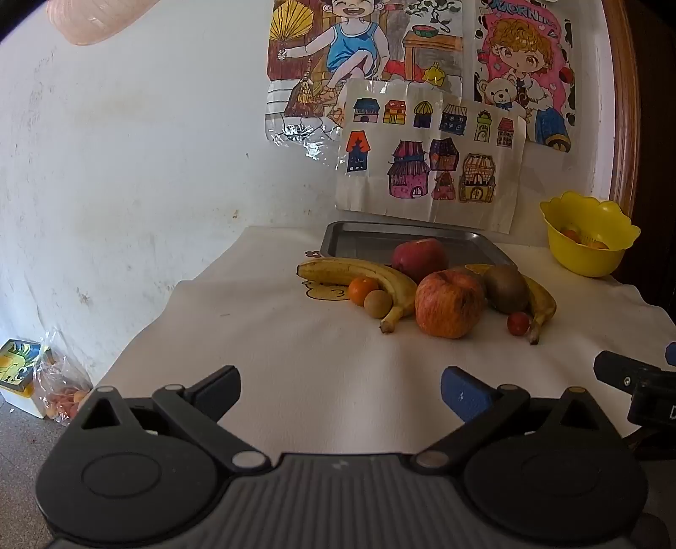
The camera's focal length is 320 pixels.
Operator: Distance from camera: which is greater, the reddish apple seen at [448, 304] or the tan ball seen at [377, 303]? Reply in plain English.
Robot: The tan ball is the farther one.
Operator: How far is the metal tray seen at [372, 238] to the cherry tomato seen at [518, 324]? Reply in plain English.
Robot: 0.34 meters or so.
Operator: Estimate the camera's range to the metal tray seen at [372, 238]. Reply in plain English.
Robot: Depth: 0.57 meters.
Operator: Where along the depth axis is the cherry tomato seen at [518, 324], counting from the camera? Reply in plain English.
Robot: Close to 0.28 meters.
Operator: Farther one, the surface at [367, 75] or the darker red apple seen at [419, 257]? Reply in plain English.
Robot: The surface at [367, 75], it's more distant.
Operator: How far does the surface at [270, 333] sit from the reddish apple seen at [448, 304]? Reply in plain English.
Robot: Straight line: 0.16 meters.
Operator: Give me the range from the camera to the surface at [317, 61]. Reply in plain English.
Robot: Around 0.47 meters.
